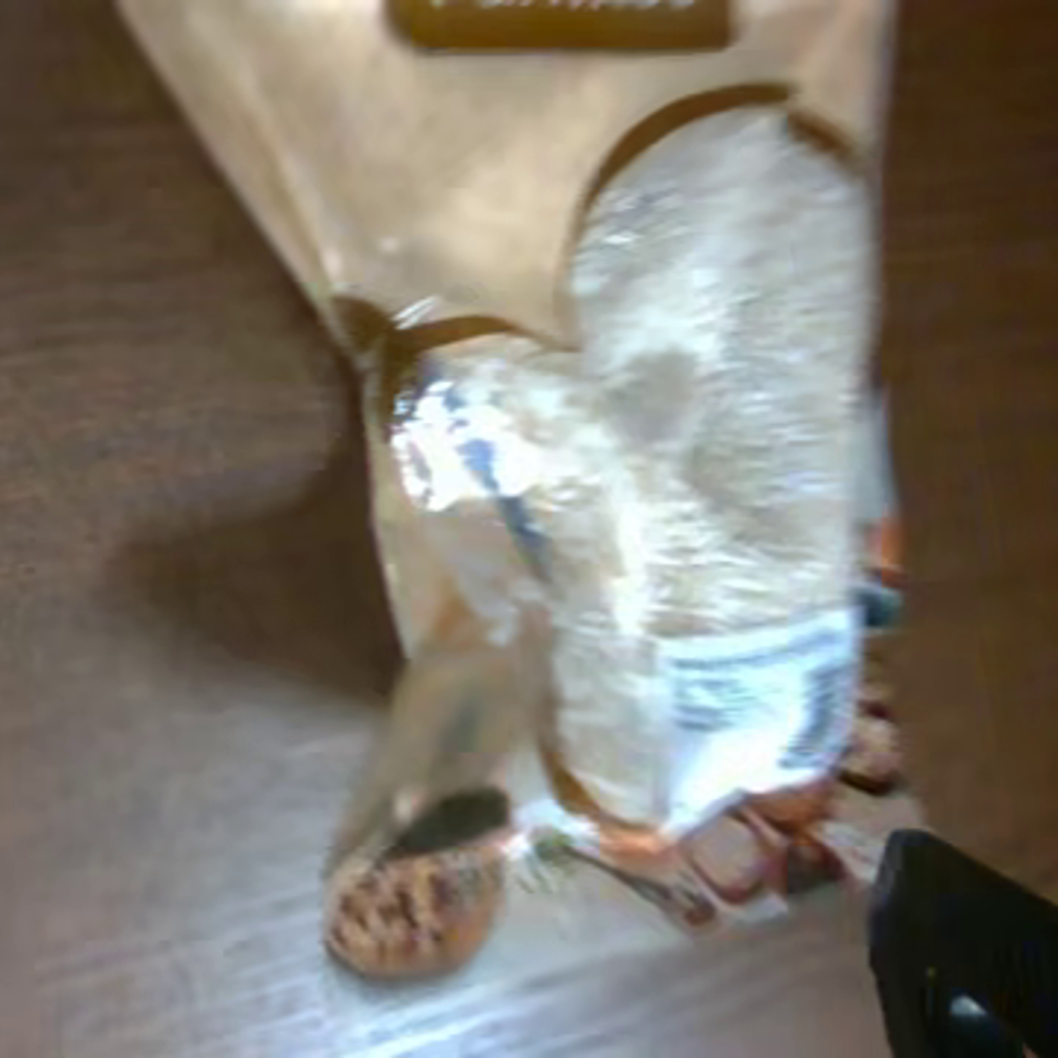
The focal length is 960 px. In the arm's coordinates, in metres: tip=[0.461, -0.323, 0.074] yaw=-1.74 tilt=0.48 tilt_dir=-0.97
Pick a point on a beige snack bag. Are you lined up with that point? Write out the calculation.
Beige snack bag: pixel (565, 216)
Where the gripper would land: (248, 684)
Gap right in the image ≈ 0.047 m
Gap up in the image ≈ 0.079 m
Image right, in the arm's axes = (cos(yaw), sin(yaw)) = (cos(-1.74), sin(-1.74)) = (-0.168, -0.986)
Image up, in the arm's axes = (-sin(yaw), cos(yaw)) = (0.986, -0.168)
Move = gap right × image right + gap up × image up = 0.047 × (-0.168, -0.986) + 0.079 × (0.986, -0.168) = (0.070, -0.060) m
New position = tip + move = (0.461, -0.323) + (0.070, -0.060) = (0.531, -0.383) m
Length of the move = √(0.070² + (-0.060)²) = 0.092 m
Lined up (within 0.02 m)? 0.092 ≥ 0.02, so no
